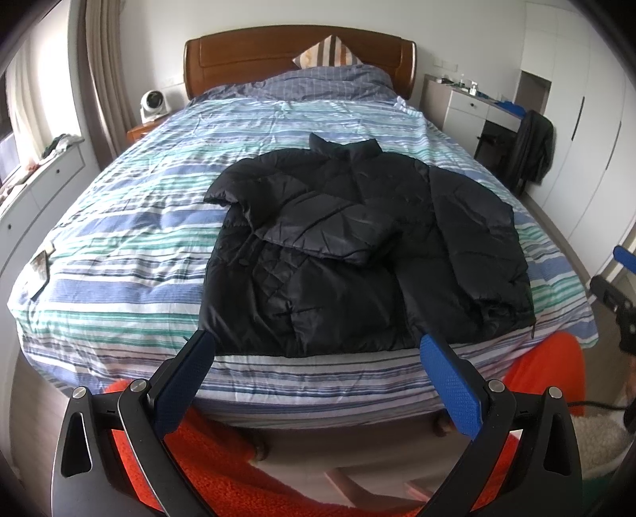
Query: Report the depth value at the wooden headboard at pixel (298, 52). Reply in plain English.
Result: Roughly 115.8 cm from the viewpoint.
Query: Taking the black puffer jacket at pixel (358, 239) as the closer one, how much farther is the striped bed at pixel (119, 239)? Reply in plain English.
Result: Depth difference is 5.9 cm.
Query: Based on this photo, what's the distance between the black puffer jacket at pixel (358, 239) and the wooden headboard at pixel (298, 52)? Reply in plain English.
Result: It's about 161.5 cm.
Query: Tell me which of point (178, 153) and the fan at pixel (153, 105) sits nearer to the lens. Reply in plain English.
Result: Point (178, 153) is nearer the lens.
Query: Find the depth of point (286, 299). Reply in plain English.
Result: About 24.8 cm.
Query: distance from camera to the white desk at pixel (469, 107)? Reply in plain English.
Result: Maybe 118.4 cm.
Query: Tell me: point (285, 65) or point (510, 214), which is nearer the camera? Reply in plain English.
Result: It's point (510, 214).
